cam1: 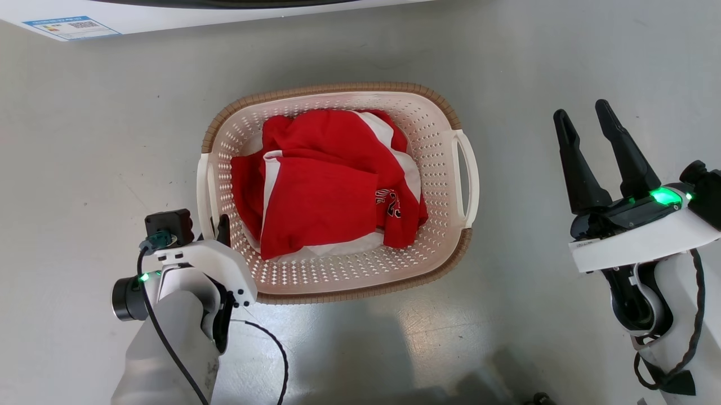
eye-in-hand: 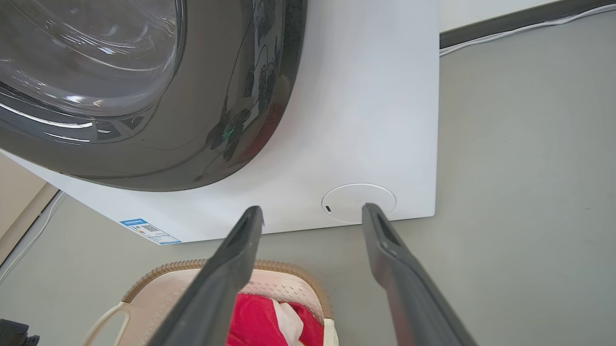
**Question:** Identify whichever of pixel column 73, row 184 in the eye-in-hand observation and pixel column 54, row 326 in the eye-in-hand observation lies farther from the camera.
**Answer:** Pixel column 54, row 326 in the eye-in-hand observation.

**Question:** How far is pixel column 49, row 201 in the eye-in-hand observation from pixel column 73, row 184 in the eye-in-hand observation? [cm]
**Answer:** 79.0 centimeters.

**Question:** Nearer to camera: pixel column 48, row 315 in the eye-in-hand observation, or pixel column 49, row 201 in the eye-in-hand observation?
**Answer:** Pixel column 48, row 315 in the eye-in-hand observation.

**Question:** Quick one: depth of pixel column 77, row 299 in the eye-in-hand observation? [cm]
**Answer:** 59.2 centimeters.

